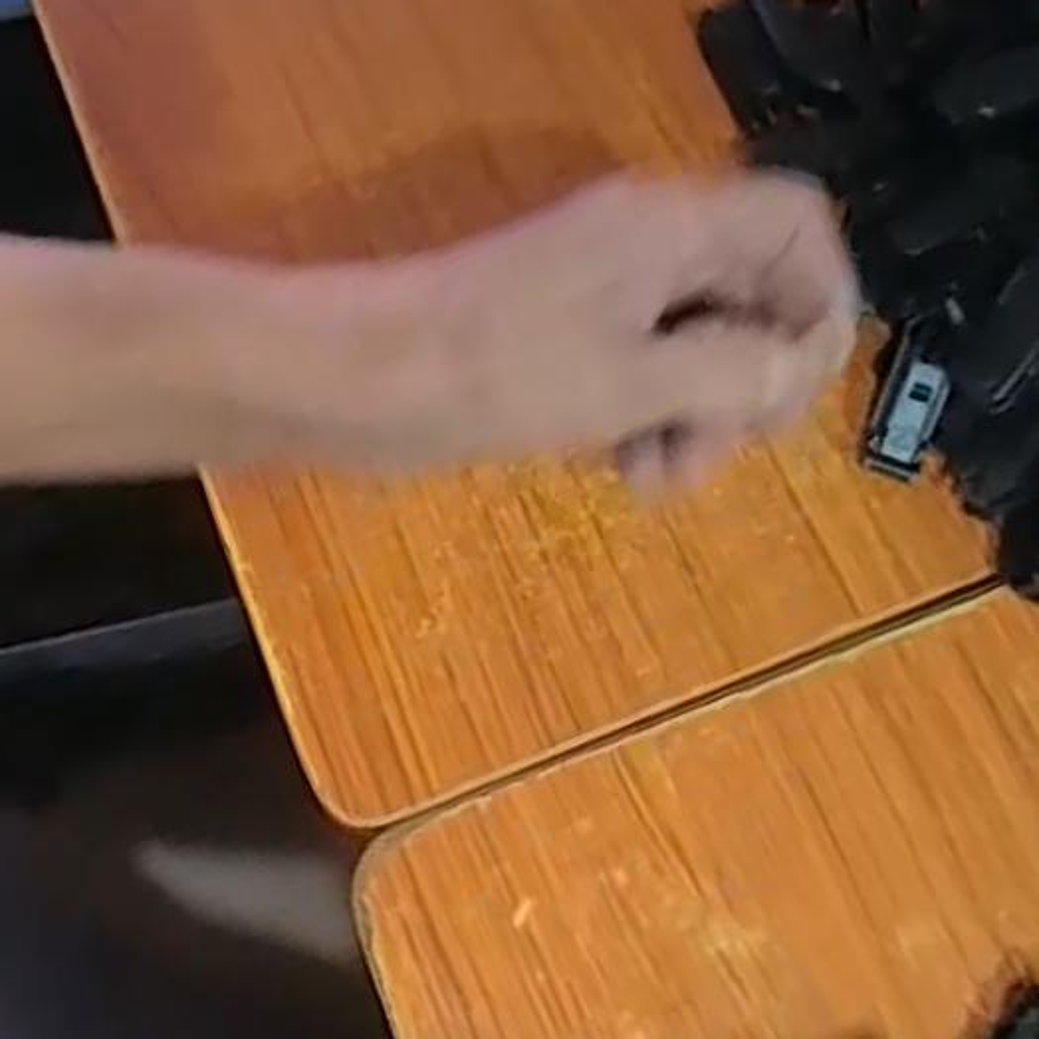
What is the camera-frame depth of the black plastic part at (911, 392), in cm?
36.9
